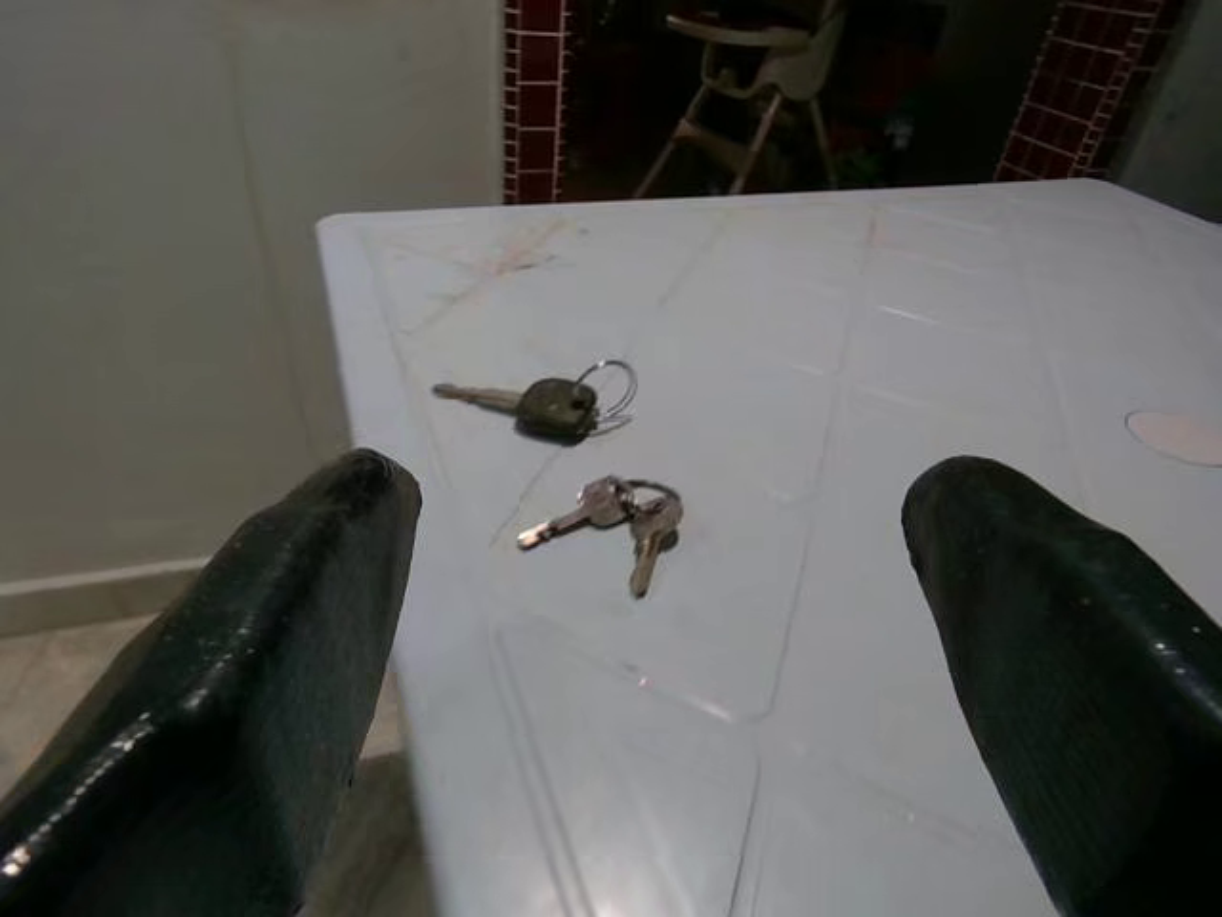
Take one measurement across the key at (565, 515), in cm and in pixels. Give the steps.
Real size ≈ 4.4 cm
Edge pixels: (525, 529), (632, 494)
Size in pixels = √((632 - 525)² + (529 - 494)²) = 113 px
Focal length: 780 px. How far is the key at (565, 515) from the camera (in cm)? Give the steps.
Depth = focal length · real size / size in pixels = 780 · 4.4 / 113 = 30.4 cm
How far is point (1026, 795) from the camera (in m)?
0.08
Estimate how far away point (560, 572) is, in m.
0.28
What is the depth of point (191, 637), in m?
0.06
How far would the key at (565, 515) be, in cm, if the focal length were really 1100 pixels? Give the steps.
Depth = focal length · real size / size in pixels = 1100 · 4.4 / 113 = 42.8 cm
